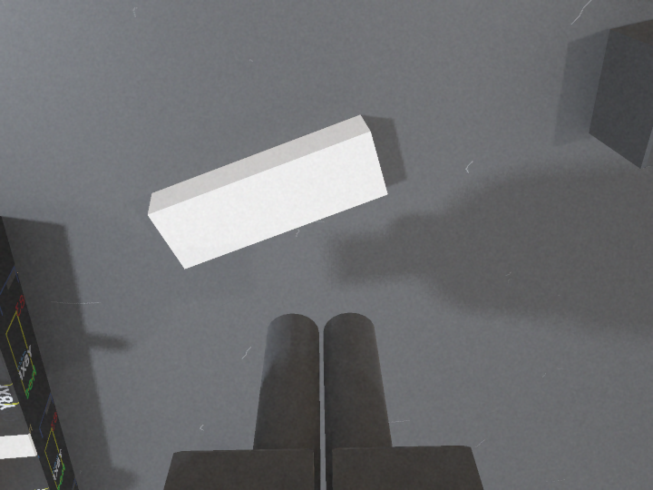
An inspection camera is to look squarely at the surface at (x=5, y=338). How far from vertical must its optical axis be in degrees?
90°

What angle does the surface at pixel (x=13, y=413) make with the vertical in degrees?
90°

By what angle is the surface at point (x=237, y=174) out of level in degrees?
90°

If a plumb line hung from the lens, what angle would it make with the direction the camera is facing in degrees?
39°

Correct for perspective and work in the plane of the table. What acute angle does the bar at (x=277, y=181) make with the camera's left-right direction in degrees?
17°

